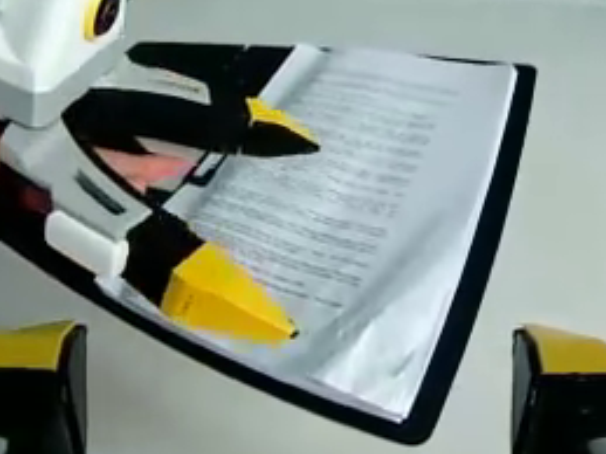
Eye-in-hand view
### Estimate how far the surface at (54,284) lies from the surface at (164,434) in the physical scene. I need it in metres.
~0.154 metres

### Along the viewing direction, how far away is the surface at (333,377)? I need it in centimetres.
~23.6 centimetres

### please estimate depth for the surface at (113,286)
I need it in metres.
~0.309 metres

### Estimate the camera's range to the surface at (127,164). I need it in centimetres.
~22.7 centimetres

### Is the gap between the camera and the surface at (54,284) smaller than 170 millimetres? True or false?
false

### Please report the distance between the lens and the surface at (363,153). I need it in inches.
~13.4 inches

